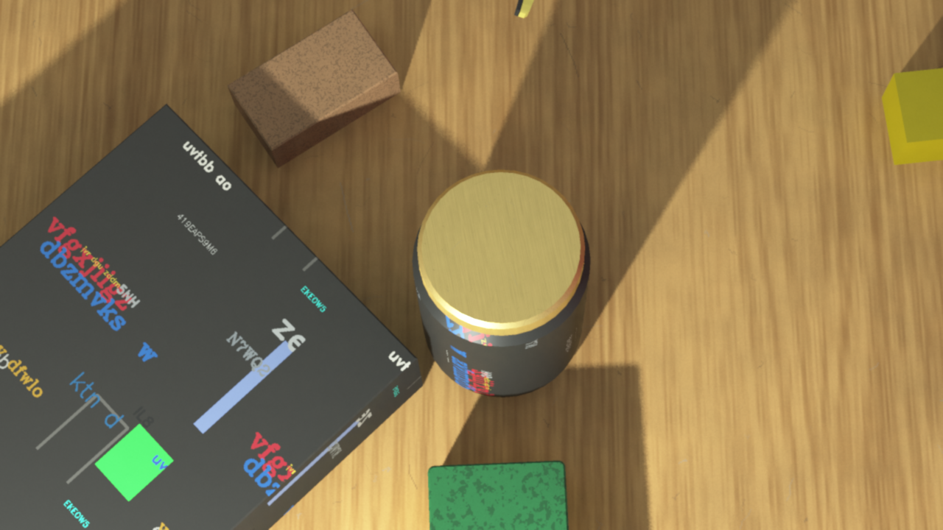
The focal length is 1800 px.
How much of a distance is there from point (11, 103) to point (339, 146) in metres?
0.177

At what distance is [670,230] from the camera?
92.5 centimetres

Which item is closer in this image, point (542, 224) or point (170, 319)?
point (542, 224)

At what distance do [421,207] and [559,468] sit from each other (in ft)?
0.539

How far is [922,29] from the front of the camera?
3.132ft

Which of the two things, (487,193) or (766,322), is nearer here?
(487,193)

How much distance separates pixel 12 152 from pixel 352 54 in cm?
18.7

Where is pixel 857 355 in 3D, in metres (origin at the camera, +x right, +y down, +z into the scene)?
(0.193, 0.045, 0.903)

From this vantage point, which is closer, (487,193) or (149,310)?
(487,193)

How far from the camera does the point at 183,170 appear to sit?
34.63 inches

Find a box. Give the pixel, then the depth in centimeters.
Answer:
(314, 87), 92.3 centimeters

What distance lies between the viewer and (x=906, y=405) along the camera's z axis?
2.936 feet

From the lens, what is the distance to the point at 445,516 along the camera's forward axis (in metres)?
0.844

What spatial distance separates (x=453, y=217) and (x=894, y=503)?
0.269 m

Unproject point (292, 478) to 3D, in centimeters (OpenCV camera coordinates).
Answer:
(-8.4, 10.0, 84.1)

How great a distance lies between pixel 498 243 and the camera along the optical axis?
31.20 inches

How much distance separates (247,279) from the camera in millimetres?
862

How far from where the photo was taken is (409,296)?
91.8 centimetres
